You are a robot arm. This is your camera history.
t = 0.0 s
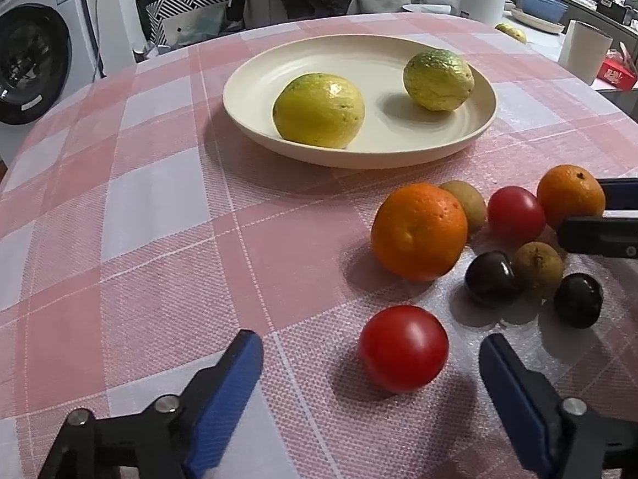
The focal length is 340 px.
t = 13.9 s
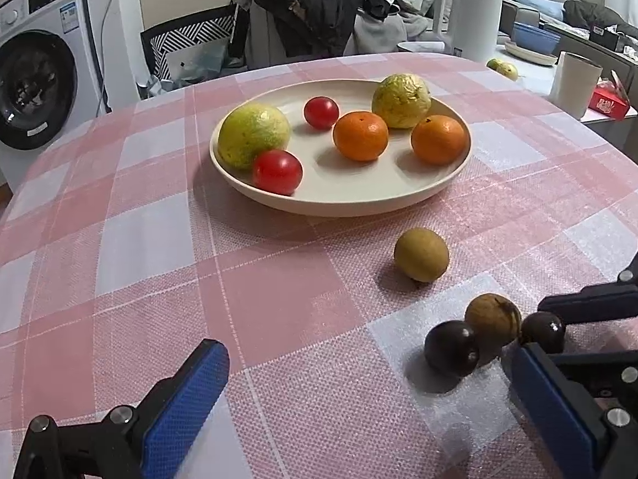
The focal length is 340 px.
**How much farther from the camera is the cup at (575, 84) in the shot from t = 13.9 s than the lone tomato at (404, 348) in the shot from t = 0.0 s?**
437mm

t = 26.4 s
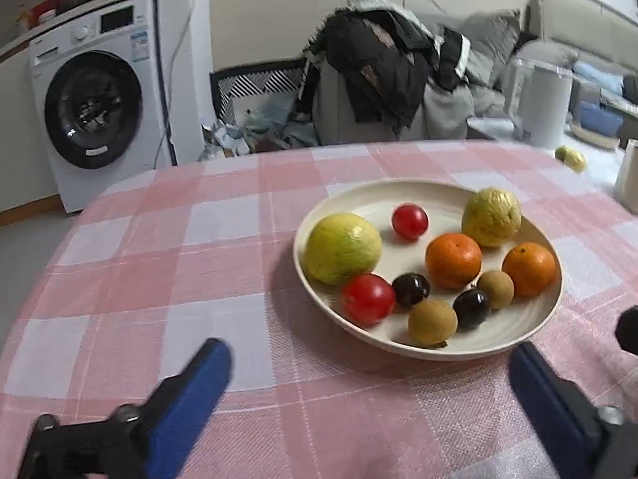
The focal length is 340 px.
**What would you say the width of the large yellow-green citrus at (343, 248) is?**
About 47mm

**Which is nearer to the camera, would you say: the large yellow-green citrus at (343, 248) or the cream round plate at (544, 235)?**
The large yellow-green citrus

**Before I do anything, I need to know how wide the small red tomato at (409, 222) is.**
About 30mm

